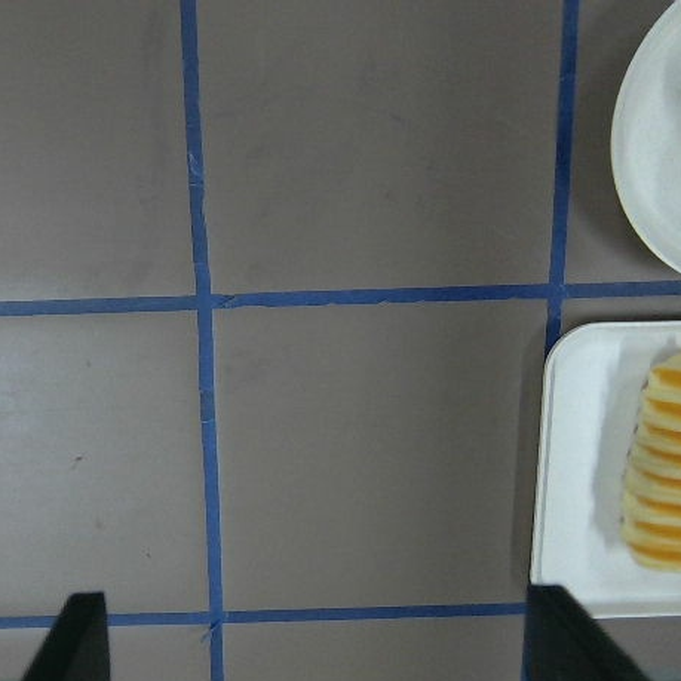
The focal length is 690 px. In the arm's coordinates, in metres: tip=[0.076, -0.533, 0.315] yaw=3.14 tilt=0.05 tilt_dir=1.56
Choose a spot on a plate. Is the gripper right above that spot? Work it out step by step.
Plate: pixel (671, 134)
Where the gripper would land: (279, 367)
Error right in the picture ~ 0.253 m
Error up in the picture ~ 0.148 m
Picture right, in the arm's axes = (cos(yaw), sin(yaw)) = (cos(3.14), sin(3.14)) = (-1.000, 0.002)
Picture up, in the arm's axes = (-sin(yaw), cos(yaw)) = (-0.002, -1.000)
Move = error right * picture right + error up * picture up = 0.253 * (-1.000, 0.002) + 0.148 * (-0.002, -1.000) = (-0.253, -0.147) m
Goal = tip + move = (0.076, -0.533) + (-0.253, -0.147) = (-0.177, -0.680) m
Distance to move = sqrt((-0.253)**2 + (-0.147)**2) = 0.293 m
Lined up (within 0.02 m)? 0.293 >= 0.02, so no
